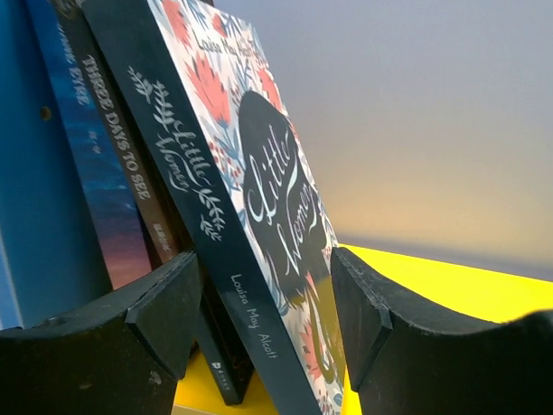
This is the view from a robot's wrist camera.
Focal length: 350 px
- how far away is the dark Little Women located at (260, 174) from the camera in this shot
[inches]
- 6.3 inches
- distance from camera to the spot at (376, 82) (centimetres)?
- 29.0 centimetres
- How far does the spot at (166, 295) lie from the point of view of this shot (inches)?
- 3.9 inches
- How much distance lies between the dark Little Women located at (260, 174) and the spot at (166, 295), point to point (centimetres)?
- 7.7 centimetres
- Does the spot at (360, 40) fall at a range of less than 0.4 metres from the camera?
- Yes
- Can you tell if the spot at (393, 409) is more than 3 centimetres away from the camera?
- Yes
